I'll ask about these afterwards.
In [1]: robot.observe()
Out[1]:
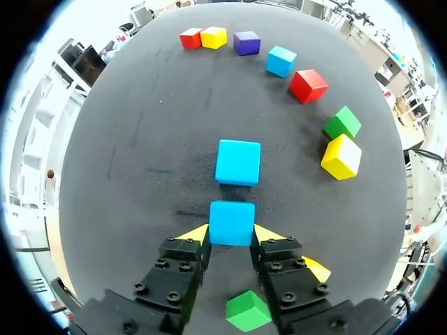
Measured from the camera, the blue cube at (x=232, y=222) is 4 inches away.
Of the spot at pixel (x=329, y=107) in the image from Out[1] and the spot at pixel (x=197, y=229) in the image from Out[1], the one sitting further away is the spot at pixel (x=329, y=107) in the image from Out[1].
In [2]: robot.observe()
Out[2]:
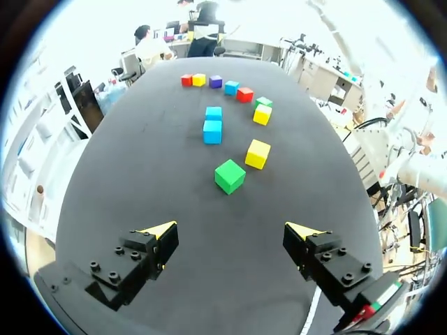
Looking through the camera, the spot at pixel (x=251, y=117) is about 12 inches away.
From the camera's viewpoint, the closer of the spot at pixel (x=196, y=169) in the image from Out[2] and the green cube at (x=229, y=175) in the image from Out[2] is the green cube at (x=229, y=175) in the image from Out[2].
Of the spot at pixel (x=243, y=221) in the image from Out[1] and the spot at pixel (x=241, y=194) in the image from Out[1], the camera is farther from the spot at pixel (x=241, y=194) in the image from Out[1].
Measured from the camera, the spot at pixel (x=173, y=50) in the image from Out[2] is 66 inches away.
